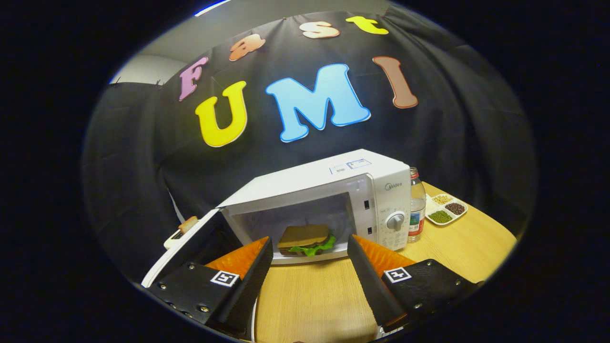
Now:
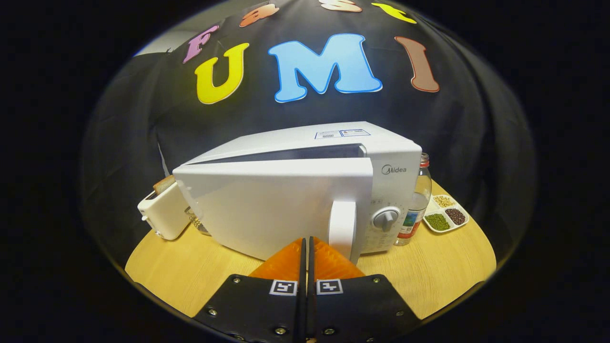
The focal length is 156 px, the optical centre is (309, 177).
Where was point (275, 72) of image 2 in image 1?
[276, 112]
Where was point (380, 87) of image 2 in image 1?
[369, 115]
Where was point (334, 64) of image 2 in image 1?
[327, 99]
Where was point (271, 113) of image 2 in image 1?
[279, 153]
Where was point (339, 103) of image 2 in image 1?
[337, 135]
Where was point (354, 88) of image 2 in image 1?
[348, 120]
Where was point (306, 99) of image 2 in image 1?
[309, 136]
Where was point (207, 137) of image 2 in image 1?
[220, 177]
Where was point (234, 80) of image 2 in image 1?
[239, 123]
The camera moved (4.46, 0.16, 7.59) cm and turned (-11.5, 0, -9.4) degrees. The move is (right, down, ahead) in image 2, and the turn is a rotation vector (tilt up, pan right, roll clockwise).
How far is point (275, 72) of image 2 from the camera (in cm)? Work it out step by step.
Match in image 1: (276, 112)
Lens distortion: too large to triangulate
Estimated depth ≈ 41.0 cm
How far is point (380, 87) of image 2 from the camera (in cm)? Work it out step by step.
Match in image 1: (369, 115)
Lens distortion: too large to triangulate
Estimated depth ≈ 37.7 cm
